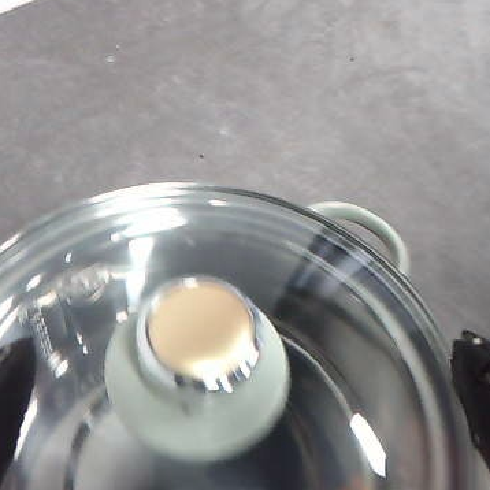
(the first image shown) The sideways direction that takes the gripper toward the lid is right.
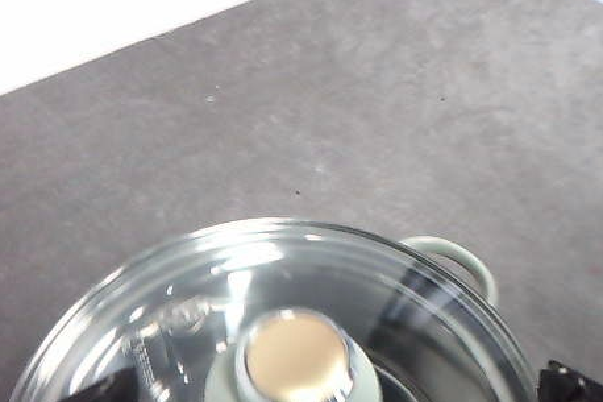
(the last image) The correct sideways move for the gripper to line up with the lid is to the right.
